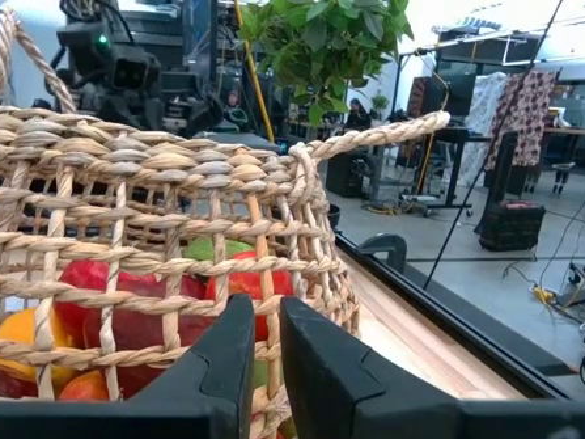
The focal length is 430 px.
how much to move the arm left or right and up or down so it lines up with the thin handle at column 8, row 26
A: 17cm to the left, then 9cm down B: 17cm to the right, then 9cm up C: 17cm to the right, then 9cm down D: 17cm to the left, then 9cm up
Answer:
D
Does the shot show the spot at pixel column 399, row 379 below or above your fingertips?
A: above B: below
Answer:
B
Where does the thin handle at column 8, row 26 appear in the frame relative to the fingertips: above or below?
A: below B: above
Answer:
B
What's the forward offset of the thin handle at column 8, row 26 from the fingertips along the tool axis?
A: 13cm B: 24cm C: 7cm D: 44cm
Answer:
B
